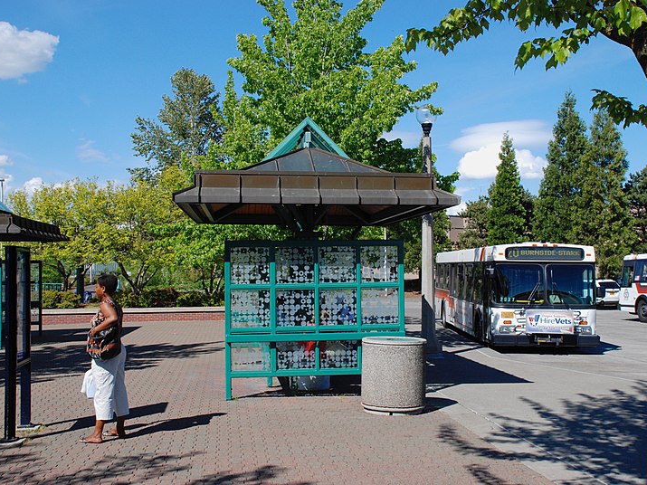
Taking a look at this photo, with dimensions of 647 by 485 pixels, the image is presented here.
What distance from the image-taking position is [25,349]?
7.84 meters

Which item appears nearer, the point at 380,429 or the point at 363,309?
the point at 380,429

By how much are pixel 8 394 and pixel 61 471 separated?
1.53 metres

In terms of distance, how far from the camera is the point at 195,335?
2029 cm

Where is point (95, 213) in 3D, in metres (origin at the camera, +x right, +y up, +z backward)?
(-9.97, 1.25, -29.76)

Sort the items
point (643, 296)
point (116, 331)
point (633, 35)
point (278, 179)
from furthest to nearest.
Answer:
point (643, 296) > point (278, 179) > point (116, 331) > point (633, 35)

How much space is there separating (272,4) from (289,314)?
13758mm

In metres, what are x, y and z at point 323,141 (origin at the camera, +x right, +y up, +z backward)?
(0.00, 1.80, -12.08)

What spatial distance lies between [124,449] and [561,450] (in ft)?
14.8

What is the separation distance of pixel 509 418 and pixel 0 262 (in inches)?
493

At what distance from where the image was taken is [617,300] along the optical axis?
36.7 m

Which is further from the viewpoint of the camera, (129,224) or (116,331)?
(129,224)

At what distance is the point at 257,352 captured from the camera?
957 centimetres

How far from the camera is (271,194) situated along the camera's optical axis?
8529mm

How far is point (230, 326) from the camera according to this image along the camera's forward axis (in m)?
9.45

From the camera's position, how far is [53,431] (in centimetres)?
772

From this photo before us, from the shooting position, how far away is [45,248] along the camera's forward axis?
29.1 m

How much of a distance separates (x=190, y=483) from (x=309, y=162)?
17.2 ft

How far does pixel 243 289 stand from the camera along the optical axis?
9498 millimetres

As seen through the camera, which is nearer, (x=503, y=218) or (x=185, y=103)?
(x=503, y=218)

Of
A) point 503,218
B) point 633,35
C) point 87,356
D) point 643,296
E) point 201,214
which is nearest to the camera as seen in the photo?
point 633,35

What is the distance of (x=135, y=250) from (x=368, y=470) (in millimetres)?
24478

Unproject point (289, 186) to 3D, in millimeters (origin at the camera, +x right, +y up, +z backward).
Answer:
(-442, 717, -8720)
